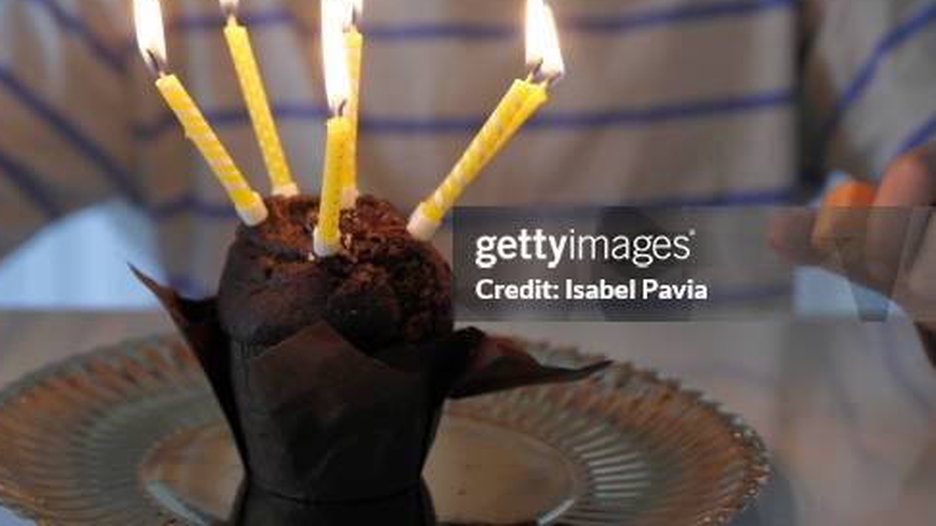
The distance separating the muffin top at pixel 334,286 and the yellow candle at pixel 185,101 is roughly 7 cm.
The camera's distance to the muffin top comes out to 69 cm.
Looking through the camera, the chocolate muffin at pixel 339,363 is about 68 cm away.
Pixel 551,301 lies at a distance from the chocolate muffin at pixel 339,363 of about 9 cm.
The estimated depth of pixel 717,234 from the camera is 75 cm.
